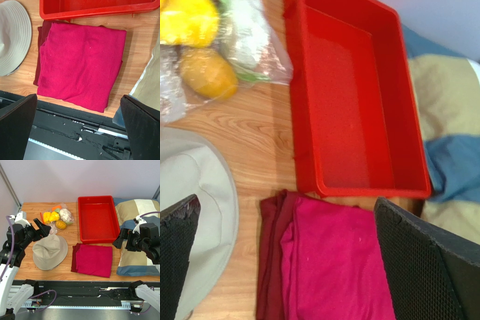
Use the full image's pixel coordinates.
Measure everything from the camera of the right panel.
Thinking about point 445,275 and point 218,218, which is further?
point 218,218

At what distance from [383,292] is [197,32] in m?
0.51

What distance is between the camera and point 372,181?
634mm

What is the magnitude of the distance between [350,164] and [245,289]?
307 mm

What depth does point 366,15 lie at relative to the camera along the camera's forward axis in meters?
0.70

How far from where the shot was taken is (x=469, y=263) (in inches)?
3.09

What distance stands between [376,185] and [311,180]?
0.677ft

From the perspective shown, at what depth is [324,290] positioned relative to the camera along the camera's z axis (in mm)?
461

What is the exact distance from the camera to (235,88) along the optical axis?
17.54 inches

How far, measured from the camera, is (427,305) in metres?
0.10

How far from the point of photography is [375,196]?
519 millimetres

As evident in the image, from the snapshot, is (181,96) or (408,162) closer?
(181,96)

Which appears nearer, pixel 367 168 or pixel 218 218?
pixel 218 218

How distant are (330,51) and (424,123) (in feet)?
0.83

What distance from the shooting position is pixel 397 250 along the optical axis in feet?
0.40

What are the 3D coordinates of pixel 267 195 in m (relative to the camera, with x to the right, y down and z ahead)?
(-0.085, 0.057, 0.479)

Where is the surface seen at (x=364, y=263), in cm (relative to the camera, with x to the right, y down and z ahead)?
(7.7, 18.1, 53.6)
